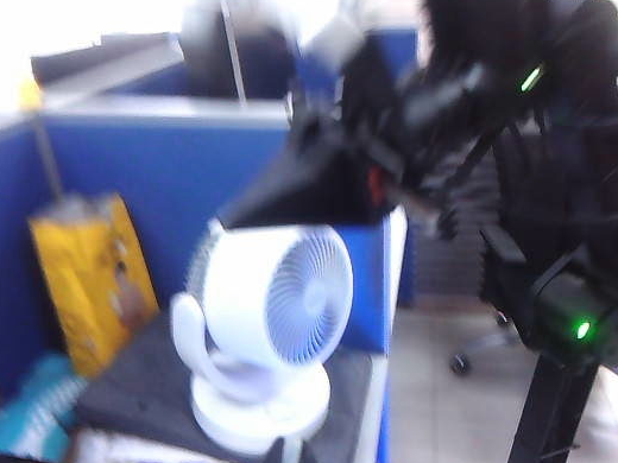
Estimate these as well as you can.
depth of the round white desk fan at pixel column 265, row 330
[mm] Answer in a sentence. I'd estimate 650 millimetres.
Based on this photo, what's the distance between point column 490, row 344 and the round white desk fan at pixel column 265, row 330, in mm? Answer in a sentence. My estimate is 1807 millimetres.
If I'm looking through this camera, how far away is point column 176, row 321, in mm? Answer in a sentence. Its depth is about 727 millimetres.
What is the direct line distance between point column 143, row 232 and point column 176, row 321, in mm? Tell me briefly. About 330 millimetres apart.
